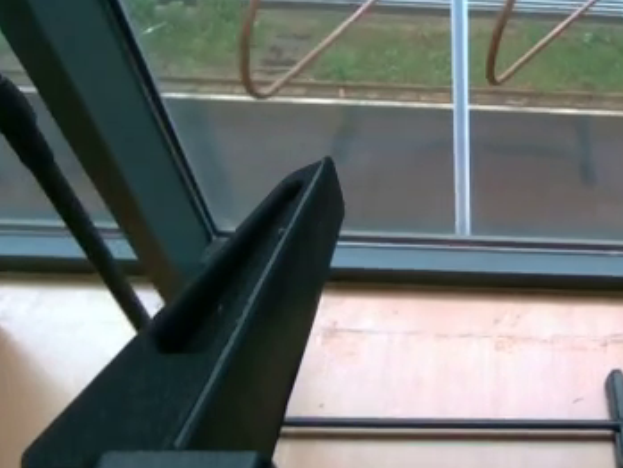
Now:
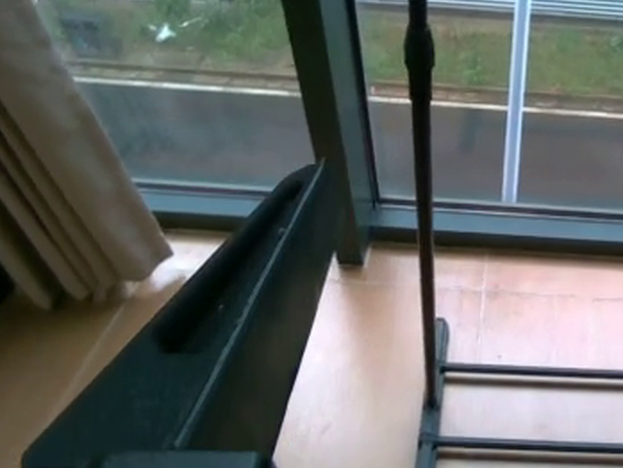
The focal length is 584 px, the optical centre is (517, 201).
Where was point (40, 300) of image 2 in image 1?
hidden
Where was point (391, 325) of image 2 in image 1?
hidden
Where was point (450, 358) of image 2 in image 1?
hidden
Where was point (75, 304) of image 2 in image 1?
hidden
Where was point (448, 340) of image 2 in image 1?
hidden
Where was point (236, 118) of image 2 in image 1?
[210, 122]
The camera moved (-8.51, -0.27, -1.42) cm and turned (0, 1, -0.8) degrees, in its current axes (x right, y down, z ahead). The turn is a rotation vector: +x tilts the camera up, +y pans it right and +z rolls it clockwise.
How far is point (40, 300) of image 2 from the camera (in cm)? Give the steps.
Match in image 1: hidden, so can't triangulate
Estimated depth ≈ 127.6 cm
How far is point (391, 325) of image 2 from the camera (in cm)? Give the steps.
Match in image 1: hidden, so can't triangulate
Estimated depth ≈ 134.3 cm
